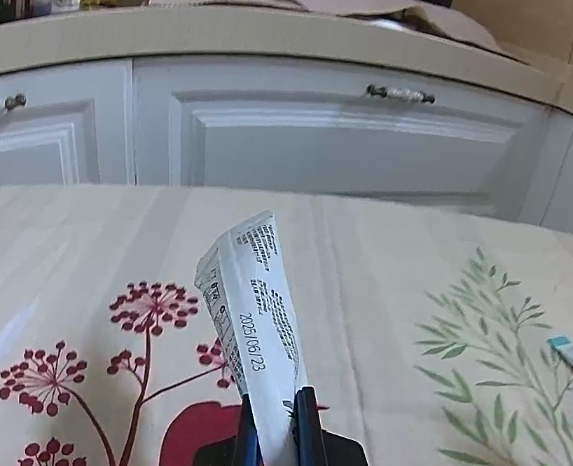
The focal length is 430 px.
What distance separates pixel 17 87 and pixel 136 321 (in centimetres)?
39.2

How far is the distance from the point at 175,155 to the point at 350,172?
27.4 centimetres

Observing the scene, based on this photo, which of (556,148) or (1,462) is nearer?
(1,462)

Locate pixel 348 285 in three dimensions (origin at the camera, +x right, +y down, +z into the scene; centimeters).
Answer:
(4.4, 3.7, 30.0)

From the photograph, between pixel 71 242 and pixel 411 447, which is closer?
pixel 411 447

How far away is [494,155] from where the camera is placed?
30.44 inches

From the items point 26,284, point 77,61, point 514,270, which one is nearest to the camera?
point 26,284

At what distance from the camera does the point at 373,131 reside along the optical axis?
657 millimetres

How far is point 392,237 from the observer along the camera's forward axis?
1.218 feet

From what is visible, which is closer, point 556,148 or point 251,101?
point 251,101

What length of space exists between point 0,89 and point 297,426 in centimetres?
53.9

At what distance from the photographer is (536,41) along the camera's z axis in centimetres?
87.4

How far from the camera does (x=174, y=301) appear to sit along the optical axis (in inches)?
10.45

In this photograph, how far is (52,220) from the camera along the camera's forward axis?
0.345 m

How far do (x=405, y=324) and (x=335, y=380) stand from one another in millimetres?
73

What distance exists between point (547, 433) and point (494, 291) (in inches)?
5.54

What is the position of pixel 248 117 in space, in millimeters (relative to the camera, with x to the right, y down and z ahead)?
(-52, -163, 587)

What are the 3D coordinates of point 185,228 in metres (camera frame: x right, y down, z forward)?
(-0.083, -0.005, 0.349)

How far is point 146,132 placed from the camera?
548mm

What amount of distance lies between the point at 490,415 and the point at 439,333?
69 millimetres

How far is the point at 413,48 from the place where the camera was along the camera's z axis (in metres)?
0.593

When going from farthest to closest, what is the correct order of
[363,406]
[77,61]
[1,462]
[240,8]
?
[240,8], [77,61], [363,406], [1,462]

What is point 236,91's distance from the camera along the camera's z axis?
0.561 m
